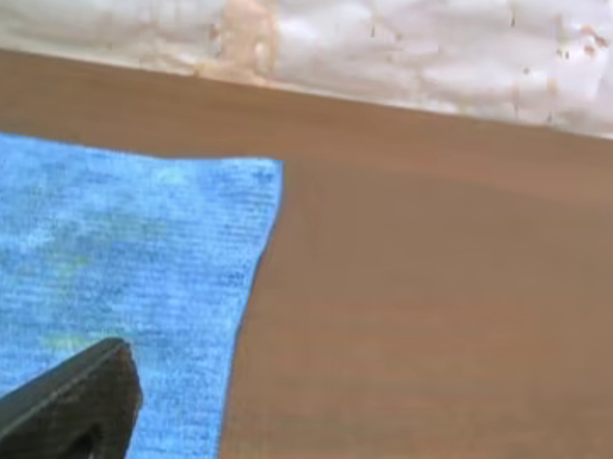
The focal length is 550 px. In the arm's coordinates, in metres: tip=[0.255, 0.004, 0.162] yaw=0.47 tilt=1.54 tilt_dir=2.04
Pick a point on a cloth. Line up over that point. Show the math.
Cloth: at (31, 245)
Going straight down, the gripper lands: below the picture
Gap right in the picture ≈ -0.203 m
Gap up in the picture ≈ 0.196 m
Picture right, in the arm's axes = (cos(yaw), sin(yaw)) = (cos(0.47), sin(0.47)) = (0.892, 0.453)
Picture up, in the arm's axes = (-sin(yaw), cos(yaw)) = (-0.453, 0.892)
Move = gap right × picture right + gap up × picture up = -0.203 × (0.892, 0.453) + 0.196 × (-0.453, 0.892) = (-0.270, 0.083) m
New position = tip + move = (0.255, 0.004) + (-0.270, 0.083) = (-0.015, 0.087) m
Distance to move = √((-0.270)² + 0.083²) = 0.282 m
Lined up already (within 0.02 m)? 0.282 ≥ 0.02, so no
